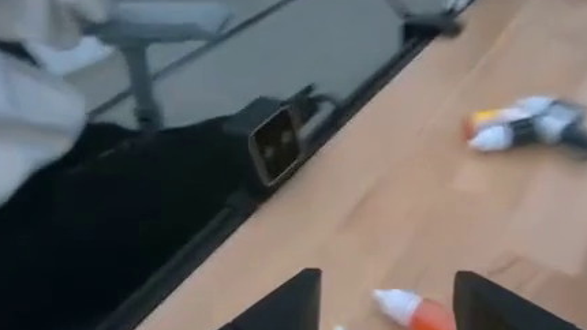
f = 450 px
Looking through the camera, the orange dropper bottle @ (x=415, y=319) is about 0.215 metres away.
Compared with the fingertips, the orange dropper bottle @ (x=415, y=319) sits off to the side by 0.019 metres right.
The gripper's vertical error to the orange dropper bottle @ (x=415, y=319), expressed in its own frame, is 0.070 metres down.
